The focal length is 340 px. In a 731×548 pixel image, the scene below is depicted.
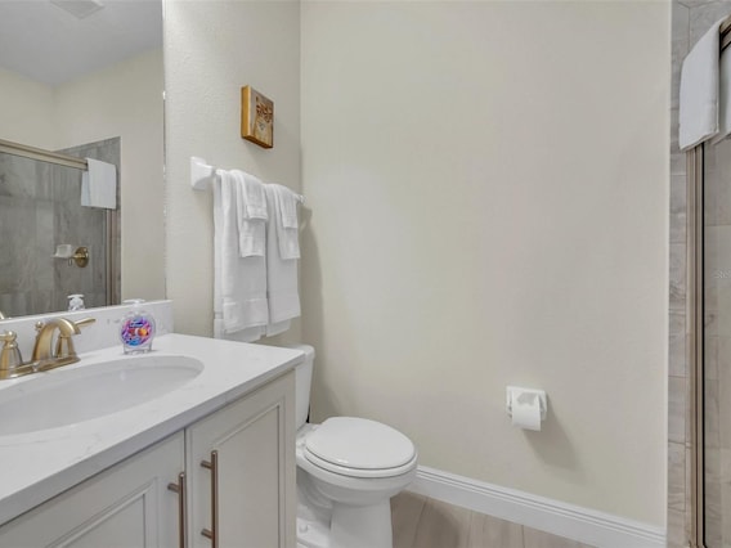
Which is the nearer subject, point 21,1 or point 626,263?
point 21,1

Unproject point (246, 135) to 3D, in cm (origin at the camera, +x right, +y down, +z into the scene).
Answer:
(-52, -59, 143)

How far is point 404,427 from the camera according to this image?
1657 mm

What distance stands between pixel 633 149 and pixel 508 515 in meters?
1.54

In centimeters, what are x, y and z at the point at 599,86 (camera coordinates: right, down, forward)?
(88, -71, 134)

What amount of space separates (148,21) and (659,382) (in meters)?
2.18

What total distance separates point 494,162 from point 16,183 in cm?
158

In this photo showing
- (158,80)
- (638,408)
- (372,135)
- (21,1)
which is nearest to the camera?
(21,1)

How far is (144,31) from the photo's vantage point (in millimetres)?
1063

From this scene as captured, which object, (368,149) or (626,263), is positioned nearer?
(626,263)

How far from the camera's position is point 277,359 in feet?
2.75

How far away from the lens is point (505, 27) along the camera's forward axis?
4.75 feet

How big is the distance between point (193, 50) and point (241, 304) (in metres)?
0.96

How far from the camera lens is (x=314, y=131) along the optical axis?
1828 mm

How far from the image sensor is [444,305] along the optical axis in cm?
157

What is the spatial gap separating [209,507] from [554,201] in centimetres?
149

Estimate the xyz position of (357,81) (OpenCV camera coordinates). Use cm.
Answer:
(-5, -97, 171)

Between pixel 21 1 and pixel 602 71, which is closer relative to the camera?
pixel 21 1

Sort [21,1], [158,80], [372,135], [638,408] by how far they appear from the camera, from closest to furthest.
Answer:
[21,1] < [158,80] < [638,408] < [372,135]

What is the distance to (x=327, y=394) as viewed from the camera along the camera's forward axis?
5.99 ft

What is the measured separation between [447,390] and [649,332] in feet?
2.60

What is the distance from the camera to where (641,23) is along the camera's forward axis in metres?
1.28

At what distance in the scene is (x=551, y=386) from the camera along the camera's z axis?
4.65 feet
